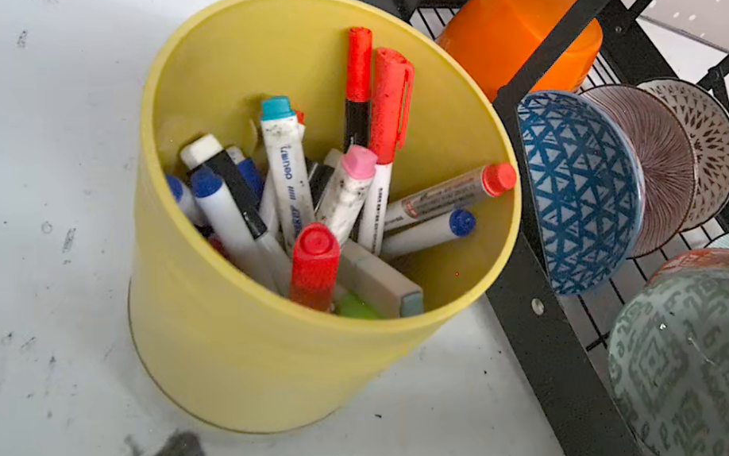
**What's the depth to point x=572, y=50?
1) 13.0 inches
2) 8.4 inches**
1)

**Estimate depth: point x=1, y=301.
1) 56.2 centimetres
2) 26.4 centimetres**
2)

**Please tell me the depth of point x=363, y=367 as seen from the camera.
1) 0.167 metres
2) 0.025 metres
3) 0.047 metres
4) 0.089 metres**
1)

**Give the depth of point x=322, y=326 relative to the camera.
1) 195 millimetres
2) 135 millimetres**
2)

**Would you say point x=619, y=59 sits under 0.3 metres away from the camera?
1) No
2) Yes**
1)

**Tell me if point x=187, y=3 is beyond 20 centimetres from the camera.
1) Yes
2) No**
1)

